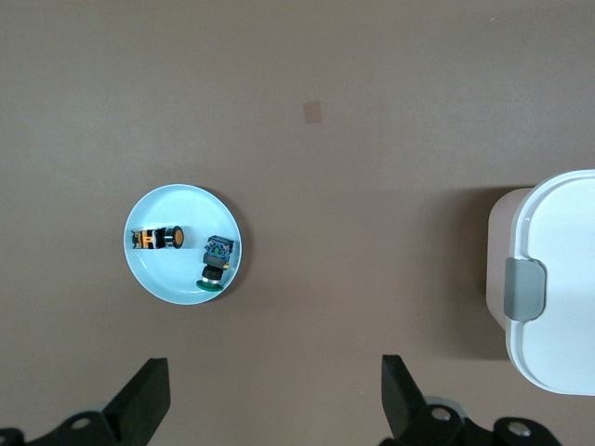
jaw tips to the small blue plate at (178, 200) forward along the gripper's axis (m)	0.39
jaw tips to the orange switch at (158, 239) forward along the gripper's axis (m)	0.36
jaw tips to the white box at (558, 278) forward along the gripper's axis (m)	0.20
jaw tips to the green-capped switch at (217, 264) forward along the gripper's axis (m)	0.36
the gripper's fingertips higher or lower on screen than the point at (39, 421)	higher
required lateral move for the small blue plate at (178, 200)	left
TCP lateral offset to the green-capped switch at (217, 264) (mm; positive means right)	-112
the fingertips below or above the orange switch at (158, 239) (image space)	below
